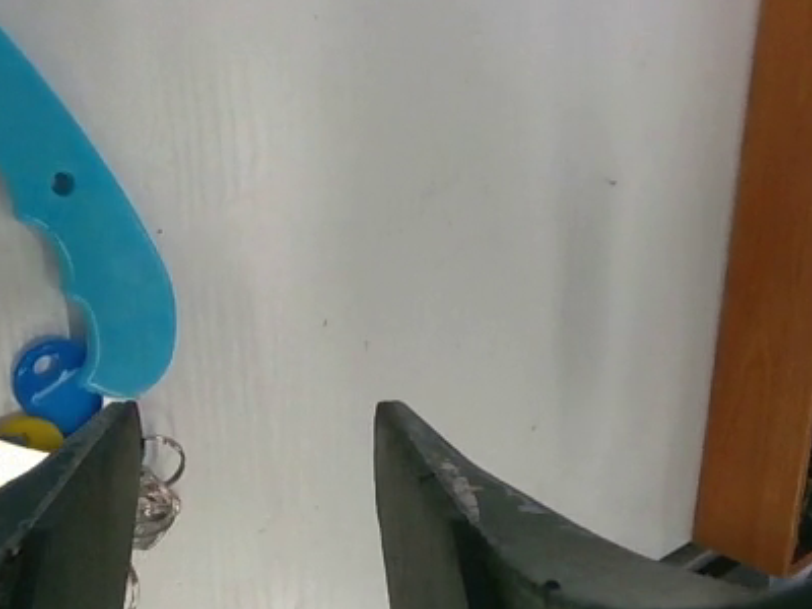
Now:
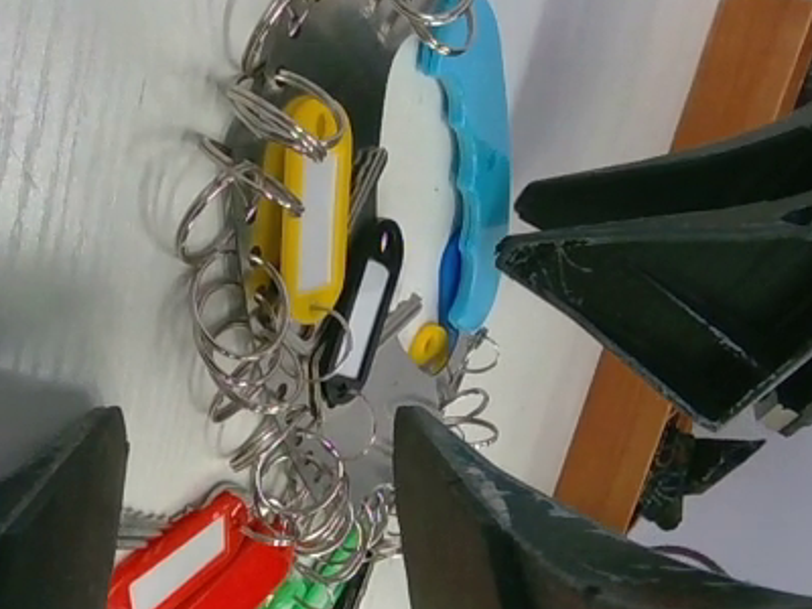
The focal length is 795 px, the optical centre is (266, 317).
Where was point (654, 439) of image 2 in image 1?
[803, 439]
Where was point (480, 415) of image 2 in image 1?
hidden
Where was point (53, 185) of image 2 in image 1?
out of view
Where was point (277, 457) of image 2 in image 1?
out of view
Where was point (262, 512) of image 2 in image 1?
out of view
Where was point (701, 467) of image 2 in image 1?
out of view
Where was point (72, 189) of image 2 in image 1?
out of view
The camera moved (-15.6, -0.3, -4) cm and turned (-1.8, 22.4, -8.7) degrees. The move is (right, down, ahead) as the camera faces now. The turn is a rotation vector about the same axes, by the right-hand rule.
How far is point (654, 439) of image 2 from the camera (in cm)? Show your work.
Match in image 1: (803, 439)
Lens distortion: too large to triangulate
Depth ≈ 48.9 cm
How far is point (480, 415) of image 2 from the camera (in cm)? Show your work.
Match in image 1: hidden, so can't triangulate
Depth ≈ 33.9 cm
